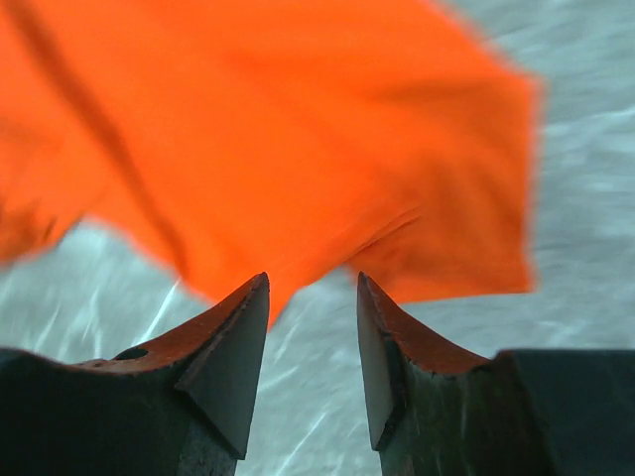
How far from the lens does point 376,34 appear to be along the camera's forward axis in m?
0.200

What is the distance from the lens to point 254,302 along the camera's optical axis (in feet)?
0.389

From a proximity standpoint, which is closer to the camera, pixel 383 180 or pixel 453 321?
pixel 383 180

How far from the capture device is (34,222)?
21.4 centimetres

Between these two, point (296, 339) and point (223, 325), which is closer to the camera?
point (223, 325)

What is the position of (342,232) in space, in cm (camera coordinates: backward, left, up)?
(-22.7, -1.0, 0.2)

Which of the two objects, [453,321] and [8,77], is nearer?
[8,77]

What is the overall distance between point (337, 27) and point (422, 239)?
12.5 centimetres

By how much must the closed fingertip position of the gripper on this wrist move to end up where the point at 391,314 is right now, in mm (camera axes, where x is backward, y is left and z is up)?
(47, -23, -2)

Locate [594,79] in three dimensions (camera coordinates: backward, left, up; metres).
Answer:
(-0.215, -0.151, 0.088)

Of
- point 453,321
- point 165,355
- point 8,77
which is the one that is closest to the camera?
point 165,355

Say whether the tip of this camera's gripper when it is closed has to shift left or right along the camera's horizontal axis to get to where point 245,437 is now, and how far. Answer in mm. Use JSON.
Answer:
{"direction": "left", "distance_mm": 18}

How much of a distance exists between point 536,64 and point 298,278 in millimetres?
179

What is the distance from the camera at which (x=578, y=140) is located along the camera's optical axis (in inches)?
8.80

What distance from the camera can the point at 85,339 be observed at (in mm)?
237

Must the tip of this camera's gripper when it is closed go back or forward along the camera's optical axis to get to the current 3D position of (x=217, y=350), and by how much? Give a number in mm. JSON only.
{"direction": "back", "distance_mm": 68}

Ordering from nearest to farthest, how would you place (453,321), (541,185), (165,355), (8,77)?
(165,355) → (8,77) → (541,185) → (453,321)

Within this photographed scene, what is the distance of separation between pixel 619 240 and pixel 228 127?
0.247 meters

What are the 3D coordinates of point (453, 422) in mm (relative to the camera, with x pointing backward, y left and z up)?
(-45, -15, -22)

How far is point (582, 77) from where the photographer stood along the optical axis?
215mm

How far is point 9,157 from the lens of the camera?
0.671 feet

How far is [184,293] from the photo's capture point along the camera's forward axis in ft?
0.764

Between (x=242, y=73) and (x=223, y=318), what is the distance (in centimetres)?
14.7

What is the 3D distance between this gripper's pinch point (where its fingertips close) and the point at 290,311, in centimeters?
9.7

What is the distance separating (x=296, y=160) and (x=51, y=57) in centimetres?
13.2

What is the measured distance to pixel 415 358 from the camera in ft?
0.235

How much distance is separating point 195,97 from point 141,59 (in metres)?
0.032
